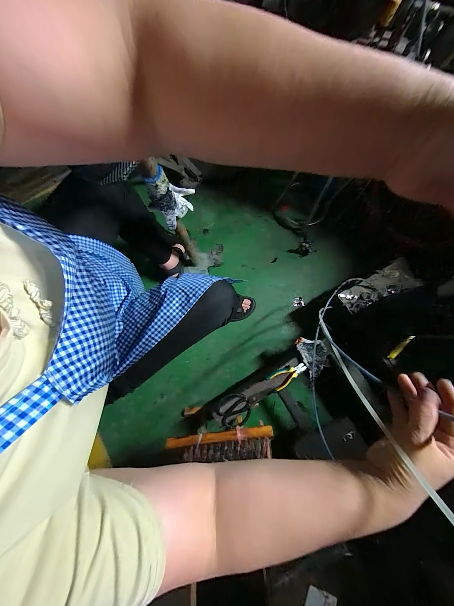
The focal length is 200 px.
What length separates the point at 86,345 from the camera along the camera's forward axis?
0.24m

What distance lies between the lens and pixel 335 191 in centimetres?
87.9

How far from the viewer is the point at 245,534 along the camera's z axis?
0.719 ft

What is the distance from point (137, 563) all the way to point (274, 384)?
0.61m

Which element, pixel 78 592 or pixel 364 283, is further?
pixel 364 283

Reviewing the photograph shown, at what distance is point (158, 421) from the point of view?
2.914 feet

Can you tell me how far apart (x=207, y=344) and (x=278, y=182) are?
2.802 feet

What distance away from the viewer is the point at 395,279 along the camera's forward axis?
71.7cm

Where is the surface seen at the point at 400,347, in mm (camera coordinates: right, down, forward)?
(560, 143, 650)

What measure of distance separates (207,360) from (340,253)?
2.736 ft

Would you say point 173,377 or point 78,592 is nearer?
point 78,592

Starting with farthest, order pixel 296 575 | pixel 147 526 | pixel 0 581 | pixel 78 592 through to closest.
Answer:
pixel 296 575, pixel 147 526, pixel 78 592, pixel 0 581

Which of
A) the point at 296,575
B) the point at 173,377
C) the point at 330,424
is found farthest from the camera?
the point at 173,377

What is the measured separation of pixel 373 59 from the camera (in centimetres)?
12.0

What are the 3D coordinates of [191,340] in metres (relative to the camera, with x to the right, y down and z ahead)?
(-0.094, 0.101, 0.535)

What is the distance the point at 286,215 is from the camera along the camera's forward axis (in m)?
1.05

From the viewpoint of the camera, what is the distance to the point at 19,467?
150 millimetres

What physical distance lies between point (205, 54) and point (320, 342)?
30.37 inches

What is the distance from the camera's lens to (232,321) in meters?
0.96

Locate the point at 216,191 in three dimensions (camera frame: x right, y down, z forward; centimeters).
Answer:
(-5.9, -61.2, 109.9)

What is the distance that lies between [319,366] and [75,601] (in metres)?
0.75

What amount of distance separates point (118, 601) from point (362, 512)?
0.24 metres

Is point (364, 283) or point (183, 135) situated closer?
point (183, 135)
